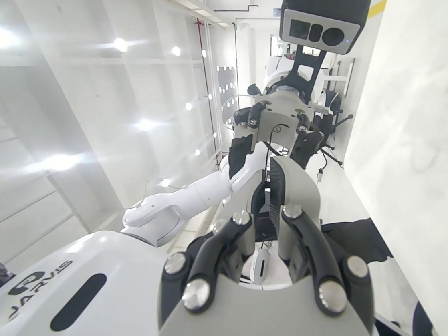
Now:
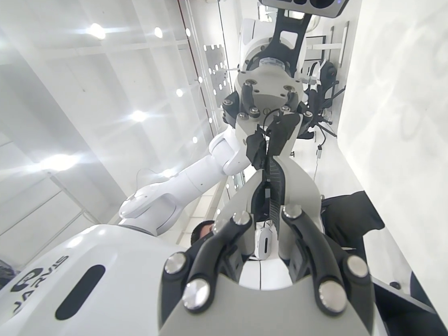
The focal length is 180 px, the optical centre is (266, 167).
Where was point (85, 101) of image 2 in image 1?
[96, 106]
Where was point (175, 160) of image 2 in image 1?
[175, 170]
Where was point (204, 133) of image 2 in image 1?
[207, 147]
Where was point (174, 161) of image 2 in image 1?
[174, 171]
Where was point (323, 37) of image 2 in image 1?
[330, 69]
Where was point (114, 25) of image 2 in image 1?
[136, 38]
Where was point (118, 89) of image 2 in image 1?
[130, 97]
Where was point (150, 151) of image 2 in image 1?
[152, 160]
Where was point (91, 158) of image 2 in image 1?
[91, 160]
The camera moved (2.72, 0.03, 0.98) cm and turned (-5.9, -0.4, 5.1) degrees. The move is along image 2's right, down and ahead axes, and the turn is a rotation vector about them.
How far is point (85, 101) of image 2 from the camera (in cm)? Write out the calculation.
Match in image 1: (96, 106)
Lens distortion: small
Corrected for the turn = (96, 106) rotated by (5.9, 0.4, -5.1) degrees = (86, 101)
Parallax in x = 86 - 85 = 1 px, too small to triangulate
Depth ≈ 325.8 cm
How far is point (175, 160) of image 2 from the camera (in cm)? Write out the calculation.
Match in image 1: (175, 170)
Lens distortion: small
Corrected for the turn = (175, 170) rotated by (5.9, 0.4, -5.1) degrees = (176, 159)
Parallax in x = 176 - 175 = 1 px, too small to triangulate
Depth ≈ 493.2 cm
